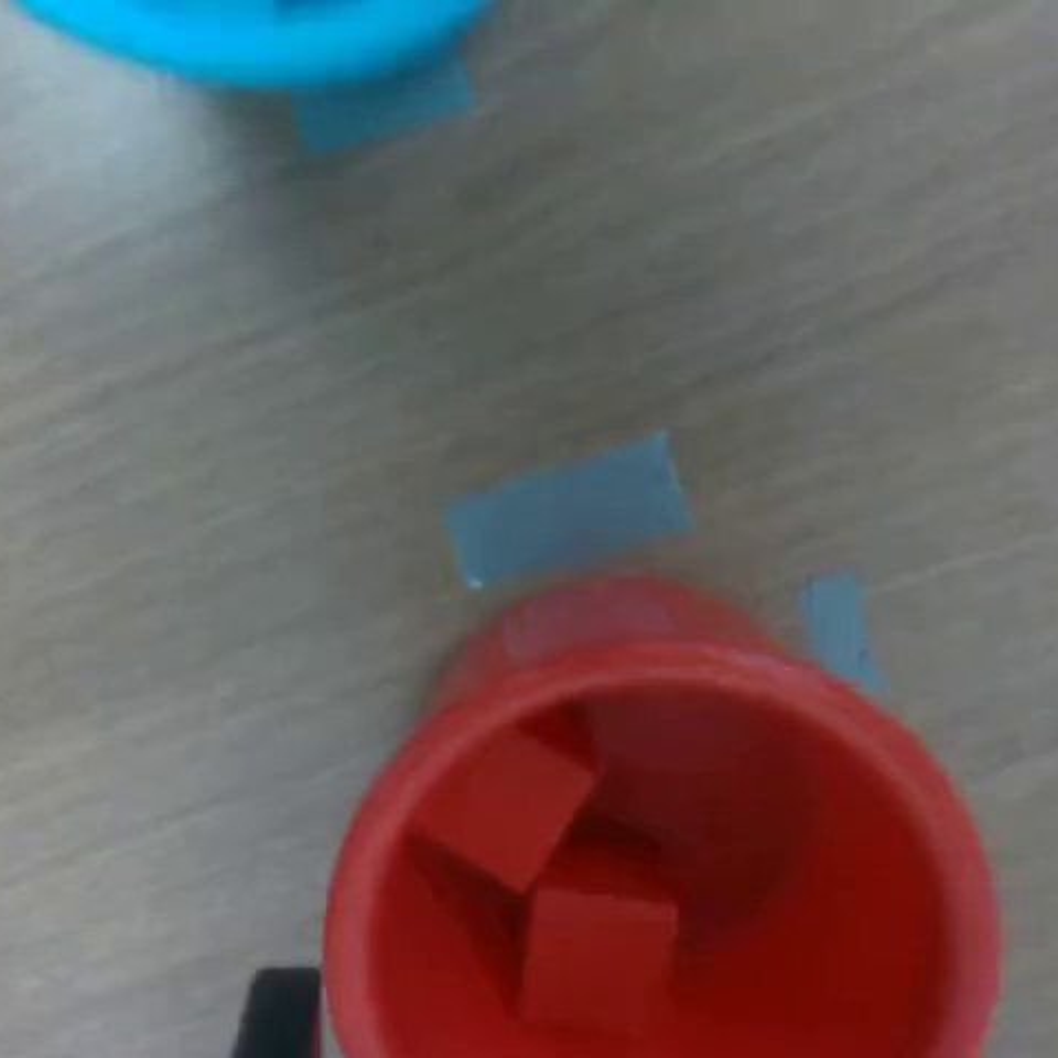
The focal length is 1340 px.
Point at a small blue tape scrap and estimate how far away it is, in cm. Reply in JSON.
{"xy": [571, 516], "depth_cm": 25.2}
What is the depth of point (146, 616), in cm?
26.1
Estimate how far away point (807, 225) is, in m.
0.238
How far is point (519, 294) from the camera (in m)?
0.243
